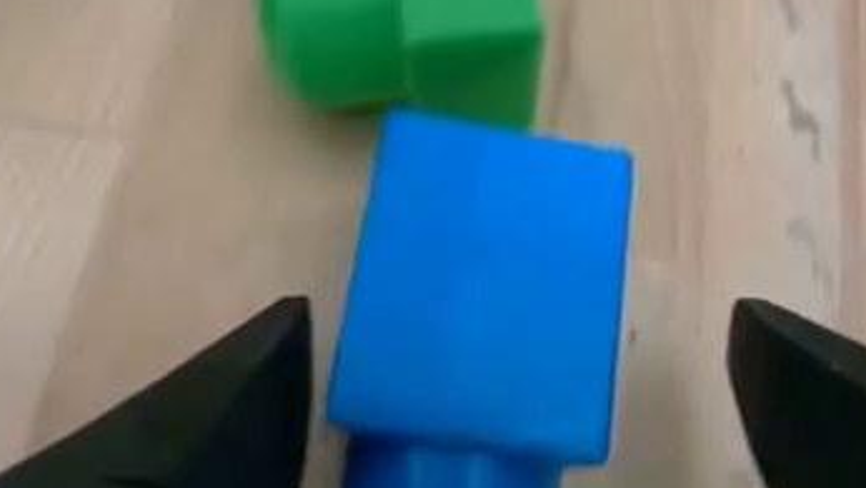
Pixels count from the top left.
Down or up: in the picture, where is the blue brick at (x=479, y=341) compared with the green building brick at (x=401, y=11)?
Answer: Down
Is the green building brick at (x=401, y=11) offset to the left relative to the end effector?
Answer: Yes
